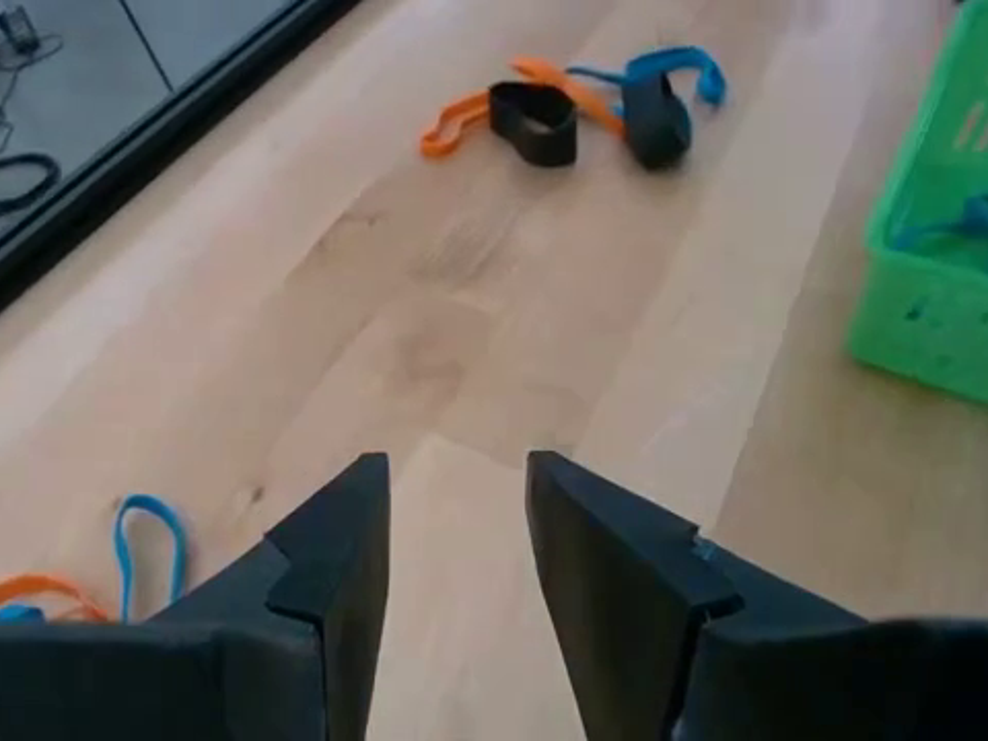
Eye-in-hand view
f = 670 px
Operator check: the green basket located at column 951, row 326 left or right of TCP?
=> right
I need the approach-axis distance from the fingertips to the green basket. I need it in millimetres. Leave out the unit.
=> 84
